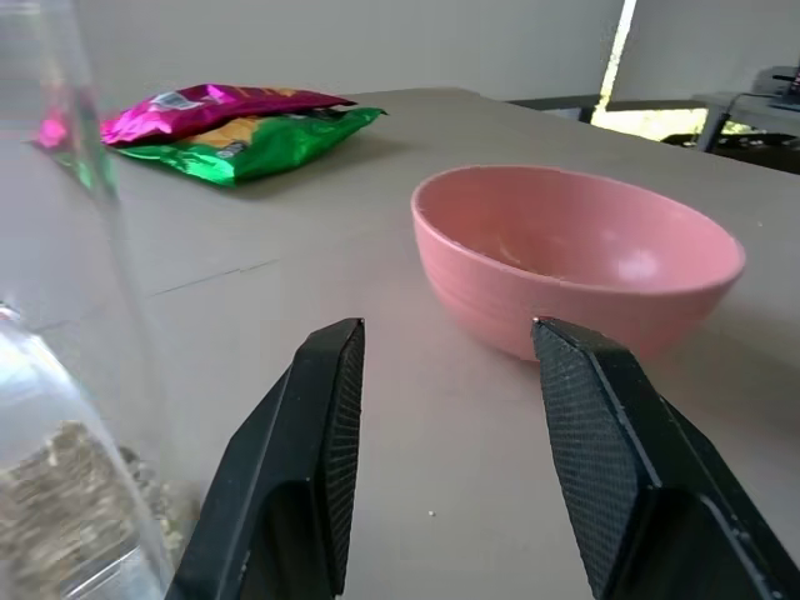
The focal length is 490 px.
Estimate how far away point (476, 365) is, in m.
0.20
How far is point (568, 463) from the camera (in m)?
0.08
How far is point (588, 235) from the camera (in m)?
0.25
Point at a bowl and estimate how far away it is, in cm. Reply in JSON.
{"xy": [576, 256], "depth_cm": 25.2}
